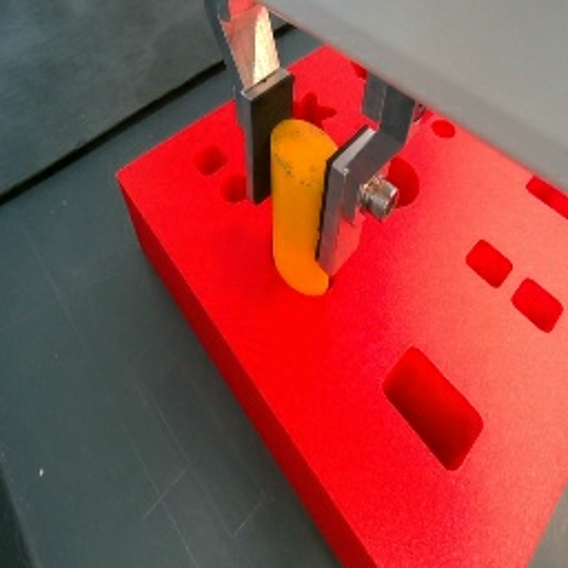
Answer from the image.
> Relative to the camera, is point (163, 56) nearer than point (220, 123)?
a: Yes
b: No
b: No
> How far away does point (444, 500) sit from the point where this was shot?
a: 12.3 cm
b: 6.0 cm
a: 12.3 cm
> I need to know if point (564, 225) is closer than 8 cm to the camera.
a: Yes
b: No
b: No
